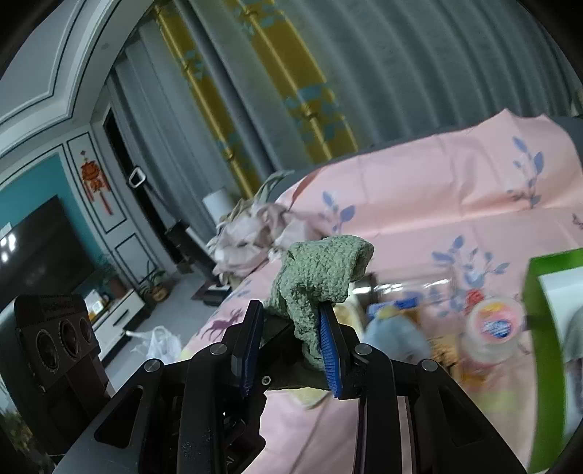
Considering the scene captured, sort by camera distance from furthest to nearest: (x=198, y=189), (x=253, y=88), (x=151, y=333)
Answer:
(x=198, y=189) → (x=253, y=88) → (x=151, y=333)

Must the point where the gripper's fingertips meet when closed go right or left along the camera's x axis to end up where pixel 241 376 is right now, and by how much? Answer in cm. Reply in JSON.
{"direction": "left", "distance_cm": 1.9}

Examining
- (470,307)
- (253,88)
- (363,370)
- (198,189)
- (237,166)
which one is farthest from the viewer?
(198,189)

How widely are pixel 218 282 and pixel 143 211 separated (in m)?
1.438

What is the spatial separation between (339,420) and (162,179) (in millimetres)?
1880

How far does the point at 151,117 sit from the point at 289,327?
1866mm

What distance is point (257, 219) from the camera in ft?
2.195

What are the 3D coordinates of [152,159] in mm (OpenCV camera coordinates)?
(-1101, -722, 1463)

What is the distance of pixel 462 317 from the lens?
9.97 inches

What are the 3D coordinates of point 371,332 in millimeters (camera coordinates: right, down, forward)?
(93, 94, 231)

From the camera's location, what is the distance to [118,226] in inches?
74.19

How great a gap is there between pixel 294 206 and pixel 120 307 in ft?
6.389

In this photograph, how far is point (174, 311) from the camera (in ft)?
5.756

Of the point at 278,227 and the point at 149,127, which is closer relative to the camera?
the point at 278,227

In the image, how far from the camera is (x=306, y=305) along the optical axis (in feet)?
0.355

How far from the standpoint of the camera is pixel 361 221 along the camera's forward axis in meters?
0.620

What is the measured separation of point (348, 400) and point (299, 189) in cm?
60.4

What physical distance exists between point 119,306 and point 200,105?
1.817 metres

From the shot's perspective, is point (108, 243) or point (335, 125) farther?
point (108, 243)

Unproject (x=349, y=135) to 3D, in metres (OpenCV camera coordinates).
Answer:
(0.287, -0.541, 0.950)

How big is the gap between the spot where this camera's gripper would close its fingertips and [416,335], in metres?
0.164

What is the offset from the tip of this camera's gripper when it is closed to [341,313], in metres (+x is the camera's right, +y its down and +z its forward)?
(0.072, 0.053, 0.173)

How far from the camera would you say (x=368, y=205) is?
1.927 feet

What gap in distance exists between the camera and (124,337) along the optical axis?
1557 mm

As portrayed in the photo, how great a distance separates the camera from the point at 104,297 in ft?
5.170

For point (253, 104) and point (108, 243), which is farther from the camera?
point (108, 243)

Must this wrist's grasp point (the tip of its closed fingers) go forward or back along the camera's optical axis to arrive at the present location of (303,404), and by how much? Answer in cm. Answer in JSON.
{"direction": "forward", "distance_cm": 13.1}
